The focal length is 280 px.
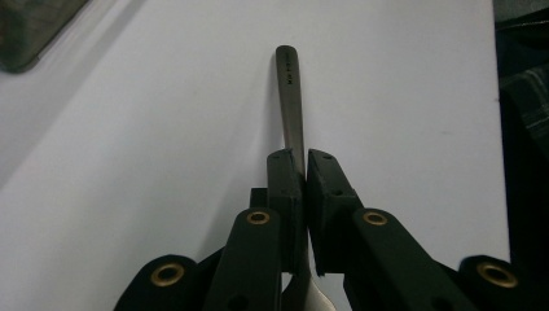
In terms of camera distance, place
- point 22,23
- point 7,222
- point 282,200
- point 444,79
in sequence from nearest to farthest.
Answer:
point 282,200, point 7,222, point 22,23, point 444,79

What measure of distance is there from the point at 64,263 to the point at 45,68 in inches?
4.36

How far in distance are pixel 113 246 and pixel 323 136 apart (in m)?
0.11

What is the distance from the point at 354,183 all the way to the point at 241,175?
0.06 m

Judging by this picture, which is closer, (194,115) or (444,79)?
(194,115)

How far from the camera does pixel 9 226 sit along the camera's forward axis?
0.12 meters

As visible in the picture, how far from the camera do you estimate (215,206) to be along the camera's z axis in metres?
0.13

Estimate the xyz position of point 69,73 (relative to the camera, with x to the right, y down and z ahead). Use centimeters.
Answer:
(-11.6, -4.6, 15.7)

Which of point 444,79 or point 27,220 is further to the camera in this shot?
point 444,79

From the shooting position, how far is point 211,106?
0.15 metres

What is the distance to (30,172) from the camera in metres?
0.13

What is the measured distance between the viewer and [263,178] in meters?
0.14

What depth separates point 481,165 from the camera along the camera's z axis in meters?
0.15

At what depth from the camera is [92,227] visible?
0.12 m

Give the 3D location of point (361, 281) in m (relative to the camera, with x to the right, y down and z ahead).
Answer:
(0.021, 0.030, 0.067)

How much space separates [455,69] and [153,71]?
18.4cm

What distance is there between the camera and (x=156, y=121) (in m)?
0.15

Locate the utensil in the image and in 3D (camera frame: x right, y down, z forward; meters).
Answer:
(289, 91), at (0.008, -0.035, 0.155)
